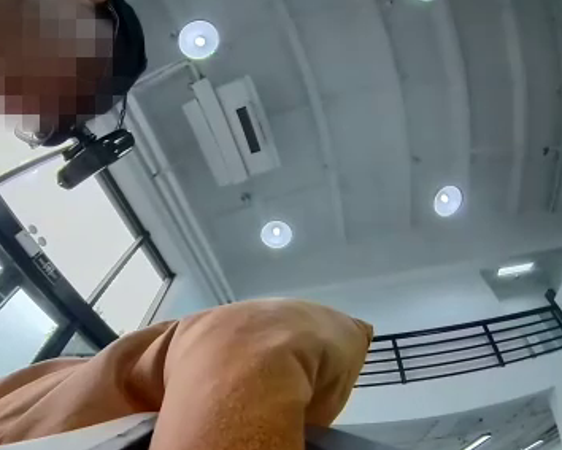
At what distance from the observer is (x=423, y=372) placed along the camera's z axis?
277.4 cm

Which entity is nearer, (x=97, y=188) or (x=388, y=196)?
(x=97, y=188)

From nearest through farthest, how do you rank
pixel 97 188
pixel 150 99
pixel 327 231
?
pixel 97 188 < pixel 150 99 < pixel 327 231

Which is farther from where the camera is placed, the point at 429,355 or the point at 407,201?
the point at 407,201

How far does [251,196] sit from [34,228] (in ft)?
12.200

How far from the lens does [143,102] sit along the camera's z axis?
3.911 metres

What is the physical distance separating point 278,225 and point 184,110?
7.461ft

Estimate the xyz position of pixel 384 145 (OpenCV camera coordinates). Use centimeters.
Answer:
(190.4, -148.2, 456.0)

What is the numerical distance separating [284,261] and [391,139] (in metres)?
3.206

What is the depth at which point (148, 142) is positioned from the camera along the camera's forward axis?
3.266m

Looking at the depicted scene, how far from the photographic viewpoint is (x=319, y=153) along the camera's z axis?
4.630 metres

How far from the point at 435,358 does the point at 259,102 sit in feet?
14.058

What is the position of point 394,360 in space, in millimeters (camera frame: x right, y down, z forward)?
(1702, 1759, 3014)

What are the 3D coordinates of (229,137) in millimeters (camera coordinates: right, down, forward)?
(-716, -1326, 3612)

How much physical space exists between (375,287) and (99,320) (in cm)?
442.0

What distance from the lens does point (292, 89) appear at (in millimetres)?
4159

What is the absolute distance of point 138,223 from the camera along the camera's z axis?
344.6 centimetres

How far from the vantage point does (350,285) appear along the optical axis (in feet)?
14.688

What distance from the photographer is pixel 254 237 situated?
5267 millimetres

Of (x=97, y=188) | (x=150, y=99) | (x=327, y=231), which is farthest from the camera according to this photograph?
(x=327, y=231)

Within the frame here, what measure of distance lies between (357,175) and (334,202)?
0.679m

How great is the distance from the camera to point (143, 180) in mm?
3344

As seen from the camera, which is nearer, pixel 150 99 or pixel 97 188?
pixel 97 188
